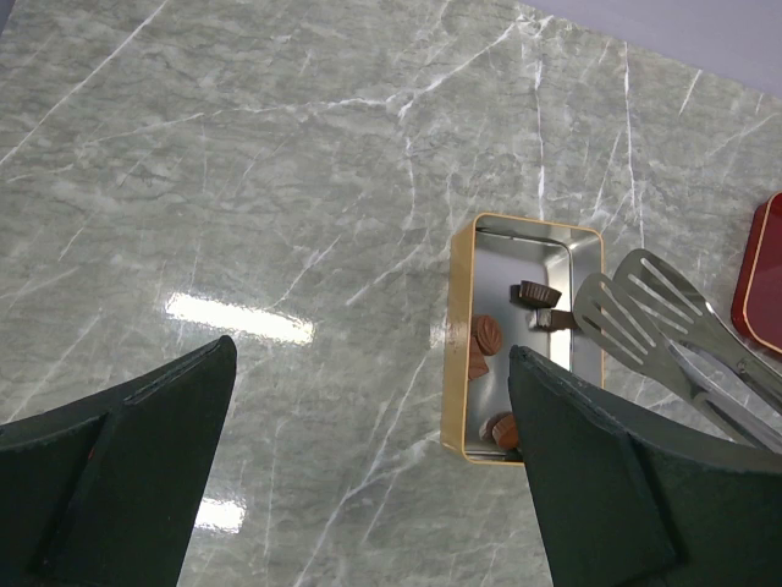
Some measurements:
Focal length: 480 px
For alignment with the reddish-brown chocolate seen at (486, 330), would you move the gripper left or right?

Right

What is the depth gap between the gripper fingertips and the reddish-brown chocolate seen at (486, 330), along the approach direction only? Round it.

About 6 in

